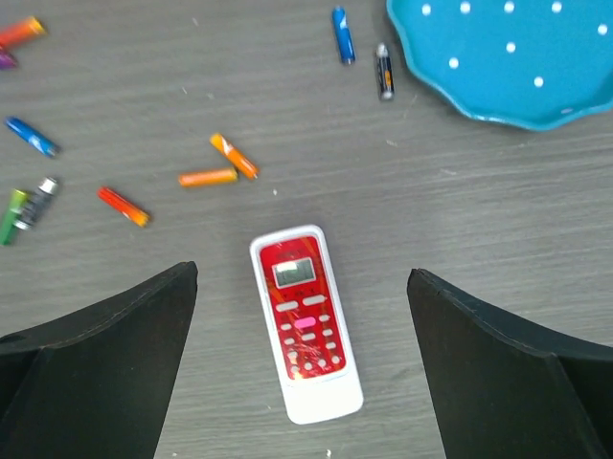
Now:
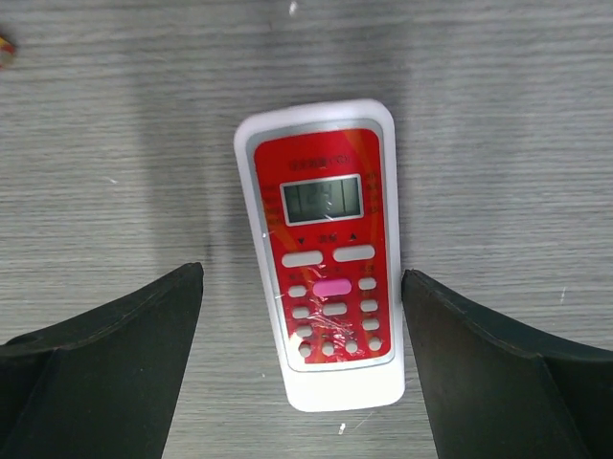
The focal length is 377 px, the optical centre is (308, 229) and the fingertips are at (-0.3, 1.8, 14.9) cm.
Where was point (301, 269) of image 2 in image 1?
[287, 312]
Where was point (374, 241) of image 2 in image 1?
[323, 292]
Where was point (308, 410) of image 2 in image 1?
[301, 423]
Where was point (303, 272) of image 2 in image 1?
[288, 314]
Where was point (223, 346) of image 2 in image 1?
[242, 384]
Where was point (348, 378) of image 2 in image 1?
[324, 387]
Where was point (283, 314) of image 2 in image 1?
[280, 343]
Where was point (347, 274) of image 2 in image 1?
[312, 313]
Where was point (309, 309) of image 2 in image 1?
[294, 338]
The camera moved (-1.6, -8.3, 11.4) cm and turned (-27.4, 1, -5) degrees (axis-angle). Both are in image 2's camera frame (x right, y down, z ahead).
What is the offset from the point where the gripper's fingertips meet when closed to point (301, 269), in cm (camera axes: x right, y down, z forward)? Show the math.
In image 1: (287, 312)
Lens distortion: small
Without the rotation = (287, 312) rotated by (27.4, -1, 5) degrees = (281, 126)
Shift in y = 126 - 269 = -143 px
Pixels from centre = 126 - 229 = -103 px
Depth = (focal length * move down - pixels from centre * move ahead) / shift = (377 * (-8.3) - (-103) * 11.4) / (-143) = (-3129.1 - (-1174.2)) / (-143) = -1954.9 / (-143) = 13.7 cm
Right of the camera = (x - centre x) * depth / focal length = (301 - 308) * 13.7 / 377 = -0.3 cm
Down from the camera = (y - centre y) * depth / focal length = (269 - 229) * 13.7 / 377 = 1.5 cm
From the fingertips = (right, down, depth) - fingertips = (-0.3, 1.5, 13.7) - (-0.3, 1.8, 14.9) = (0.0, -0.3, -1.2) cm
Is that point where the fingertips would close? maybe
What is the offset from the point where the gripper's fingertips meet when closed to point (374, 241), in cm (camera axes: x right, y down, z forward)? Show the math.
In image 1: (323, 292)
Lens distortion: small
Without the rotation = (323, 292) rotated by (27.4, -1, 5) degrees = (319, 108)
Shift in y = 108 - 241 = -133 px
Pixels from centre = 108 - 229 = -121 px
Depth = (focal length * move down - pixels from centre * move ahead) / shift = (377 * (-8.3) - (-121) * 11.4) / (-133) = (-3129.1 - (-1379.4)) / (-133) = -1749.7 / (-133) = 13.2 cm
Right of the camera = (x - centre x) * depth / focal length = (374 - 308) * 13.2 / 377 = 2.3 cm
Down from the camera = (y - centre y) * depth / focal length = (241 - 229) * 13.2 / 377 = 0.4 cm
From the fingertips = (right, down, depth) - fingertips = (2.3, 0.4, 13.2) - (-0.3, 1.8, 14.9) = (2.6, -1.4, -1.7) cm
Is that point where the fingertips would close? no
